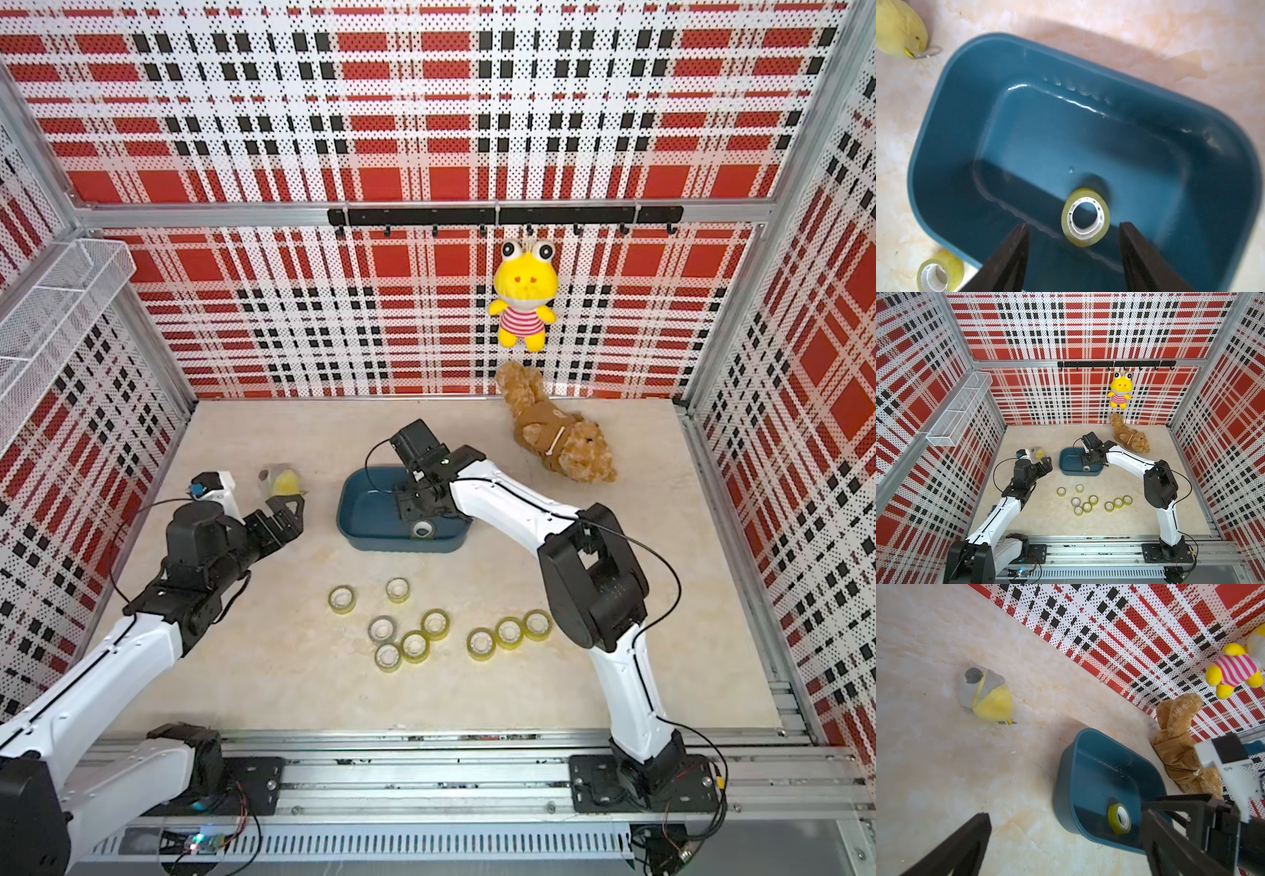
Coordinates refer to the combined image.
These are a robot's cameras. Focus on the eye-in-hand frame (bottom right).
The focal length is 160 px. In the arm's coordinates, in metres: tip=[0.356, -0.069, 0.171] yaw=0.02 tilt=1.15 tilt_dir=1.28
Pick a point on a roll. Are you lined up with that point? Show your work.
Roll: pixel (1119, 818)
Spot straight below the gripper: (993, 833)
Offset right in the picture ≈ 0.231 m
Offset up in the picture ≈ 0.029 m
Picture right, in the arm's axes = (cos(yaw), sin(yaw)) = (cos(0.02), sin(0.02)) = (1.000, 0.020)
Picture up, in the arm's axes = (-sin(yaw), cos(yaw)) = (-0.020, 1.000)
Move = offset right × picture right + offset up × picture up = 0.231 × (1.000, 0.020) + 0.029 × (-0.020, 1.000) = (0.230, 0.034) m
New position = tip + move = (0.356, -0.069) + (0.230, 0.034) = (0.586, -0.035) m
Length of the move = √(0.230² + 0.034²) = 0.232 m
Lined up (within 0.02 m)? 0.232 ≥ 0.02, so no
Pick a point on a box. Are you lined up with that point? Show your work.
Box: pixel (1083, 761)
Spot straight below the gripper: (993, 833)
Offset right in the picture ≈ 0.149 m
Offset up in the picture ≈ 0.123 m
Picture right, in the arm's axes = (cos(yaw), sin(yaw)) = (cos(0.02), sin(0.02)) = (1.000, 0.020)
Picture up, in the arm's axes = (-sin(yaw), cos(yaw)) = (-0.020, 1.000)
Move = offset right × picture right + offset up × picture up = 0.149 × (1.000, 0.020) + 0.123 × (-0.020, 1.000) = (0.147, 0.126) m
New position = tip + move = (0.356, -0.069) + (0.147, 0.126) = (0.503, 0.057) m
Length of the move = √(0.147² + 0.126²) = 0.194 m
Lined up (within 0.02 m)? 0.194 ≥ 0.02, so no
